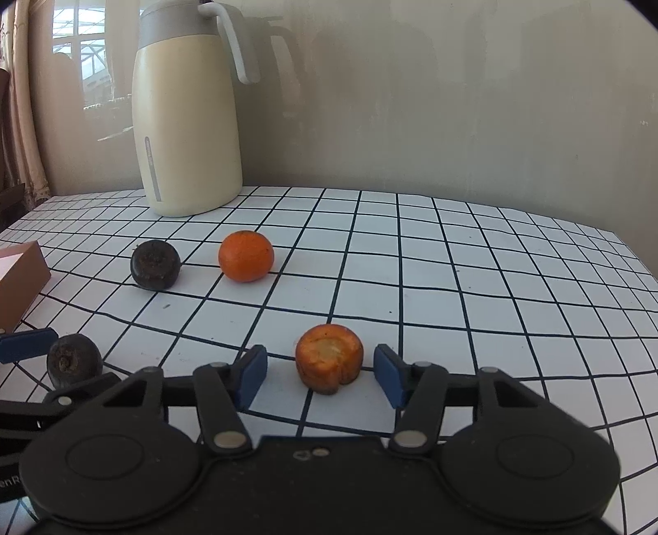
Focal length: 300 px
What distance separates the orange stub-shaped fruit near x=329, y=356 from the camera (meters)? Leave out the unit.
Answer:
0.15
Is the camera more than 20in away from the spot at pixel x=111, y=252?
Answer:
no
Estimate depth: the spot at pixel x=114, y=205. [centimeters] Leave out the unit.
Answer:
39
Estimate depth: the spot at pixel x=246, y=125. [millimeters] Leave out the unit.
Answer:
389
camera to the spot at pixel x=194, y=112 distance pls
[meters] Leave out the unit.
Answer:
0.27
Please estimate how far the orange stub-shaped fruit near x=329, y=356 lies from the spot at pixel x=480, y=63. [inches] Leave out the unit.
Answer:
15
